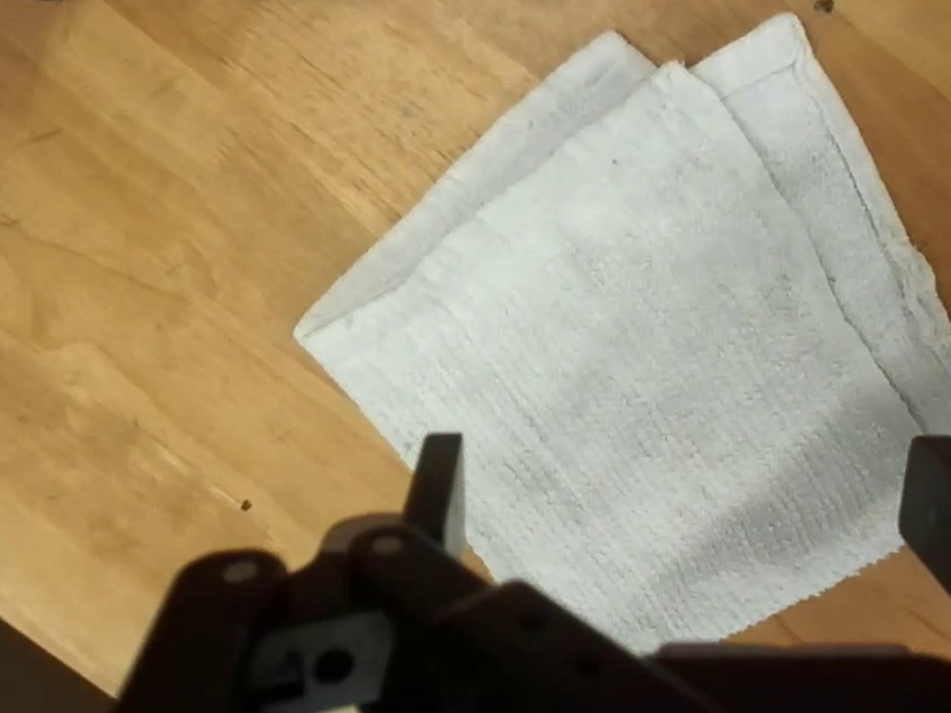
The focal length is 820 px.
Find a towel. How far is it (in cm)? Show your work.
Location: (645, 307)
Opposite edges: (499, 122), (865, 563)
Span in the image = √((865 − 499)² + (563 − 122)²) = 573 px
Actual span ≈ 21.3 cm
Distance = focal length × actual span ÷ span in the image = 820 × 21.3 ÷ 573 = 30.5 cm
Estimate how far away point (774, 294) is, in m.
0.287
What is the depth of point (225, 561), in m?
0.108
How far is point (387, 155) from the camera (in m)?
0.316
